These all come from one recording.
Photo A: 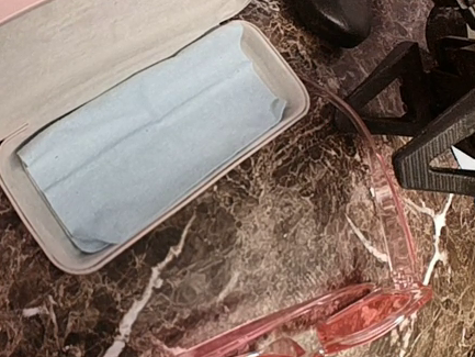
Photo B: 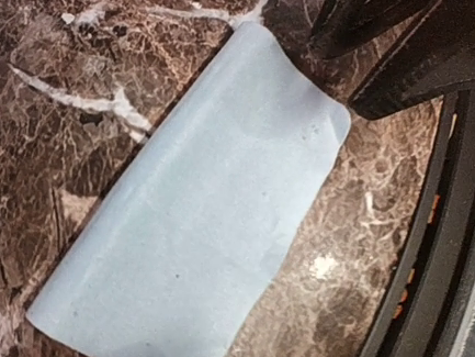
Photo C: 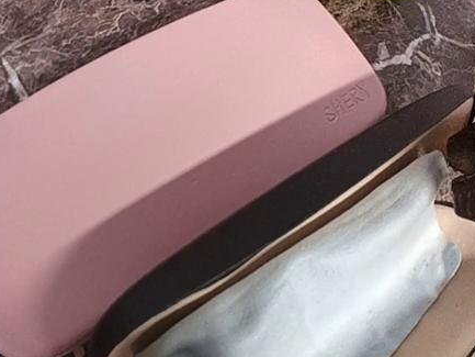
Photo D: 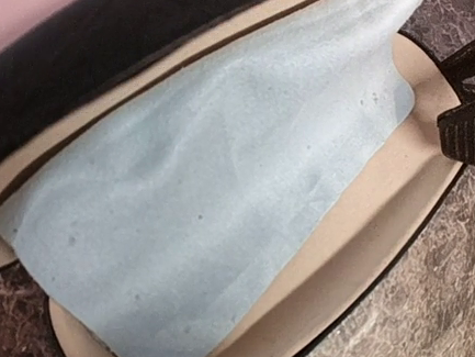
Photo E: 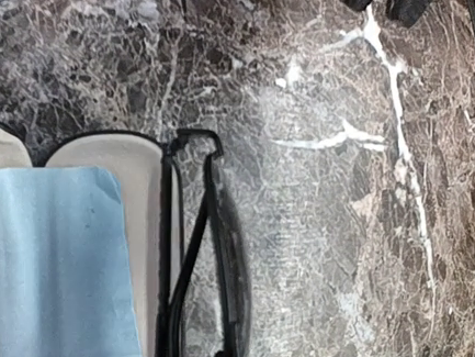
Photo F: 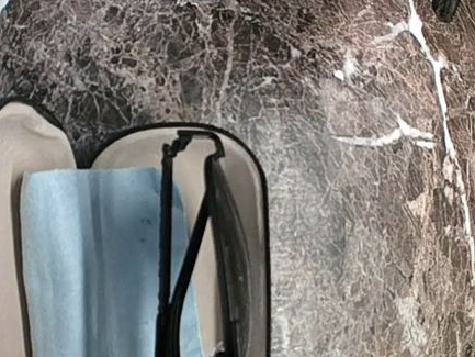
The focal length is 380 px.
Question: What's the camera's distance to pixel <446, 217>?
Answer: Pixel <446, 217> sits about 19.1 centimeters away.

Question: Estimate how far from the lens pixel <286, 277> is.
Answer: Roughly 15.2 centimeters.

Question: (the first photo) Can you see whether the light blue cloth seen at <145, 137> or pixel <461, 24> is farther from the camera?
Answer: Looks like pixel <461, 24>.

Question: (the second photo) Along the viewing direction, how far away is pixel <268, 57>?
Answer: Depth: 15.6 centimeters.

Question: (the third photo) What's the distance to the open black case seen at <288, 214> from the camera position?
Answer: Its depth is about 8.2 centimeters.

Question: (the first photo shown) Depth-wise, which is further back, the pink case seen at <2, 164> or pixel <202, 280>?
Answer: Pixel <202, 280> is more distant.

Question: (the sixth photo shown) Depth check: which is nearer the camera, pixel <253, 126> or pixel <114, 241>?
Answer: Pixel <114, 241> is nearer.

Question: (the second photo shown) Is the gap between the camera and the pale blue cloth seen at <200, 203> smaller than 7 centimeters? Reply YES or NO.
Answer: NO.

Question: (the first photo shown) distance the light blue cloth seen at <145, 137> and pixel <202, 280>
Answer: Close to 7.4 centimeters.

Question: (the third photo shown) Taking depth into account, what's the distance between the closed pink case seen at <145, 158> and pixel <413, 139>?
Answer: approx 7.5 centimeters

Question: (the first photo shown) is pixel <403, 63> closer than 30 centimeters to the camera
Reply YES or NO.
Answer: YES.

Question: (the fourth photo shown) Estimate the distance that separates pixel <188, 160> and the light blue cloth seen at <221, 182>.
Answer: It comes to 1.2 centimeters.

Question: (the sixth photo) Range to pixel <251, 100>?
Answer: Roughly 15.2 centimeters from the viewpoint.

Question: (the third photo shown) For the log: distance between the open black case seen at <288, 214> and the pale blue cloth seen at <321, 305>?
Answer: I'd say 6.0 centimeters.

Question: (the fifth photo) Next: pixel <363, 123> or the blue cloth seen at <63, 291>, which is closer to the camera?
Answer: Going with the blue cloth seen at <63, 291>.

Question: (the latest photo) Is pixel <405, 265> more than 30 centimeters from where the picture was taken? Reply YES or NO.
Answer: NO.

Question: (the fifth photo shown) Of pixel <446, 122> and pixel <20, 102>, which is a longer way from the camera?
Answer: That would be pixel <446, 122>.

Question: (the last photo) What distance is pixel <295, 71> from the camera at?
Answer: 16.1 centimeters from the camera.

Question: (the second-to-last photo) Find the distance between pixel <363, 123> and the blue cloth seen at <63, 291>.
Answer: It's about 17.3 centimeters.

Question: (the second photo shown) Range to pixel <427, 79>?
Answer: It's 11.4 centimeters away.

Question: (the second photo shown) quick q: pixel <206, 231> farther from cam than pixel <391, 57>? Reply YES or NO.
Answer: YES.

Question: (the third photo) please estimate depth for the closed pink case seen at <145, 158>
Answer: Looks like 10.3 centimeters.

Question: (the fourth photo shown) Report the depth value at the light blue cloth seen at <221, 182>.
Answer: It's 9.0 centimeters away.

